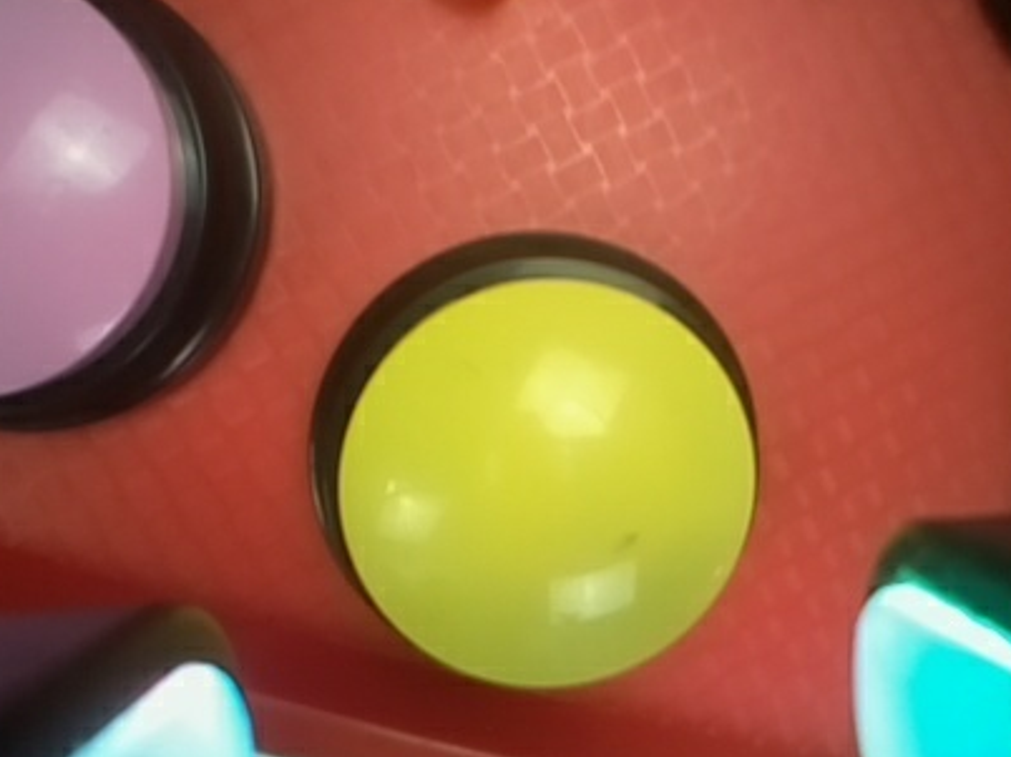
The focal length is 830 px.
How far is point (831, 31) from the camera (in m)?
0.170
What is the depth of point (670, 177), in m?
0.168
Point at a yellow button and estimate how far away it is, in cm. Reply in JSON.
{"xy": [546, 476], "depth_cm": 13.5}
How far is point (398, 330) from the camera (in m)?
0.138
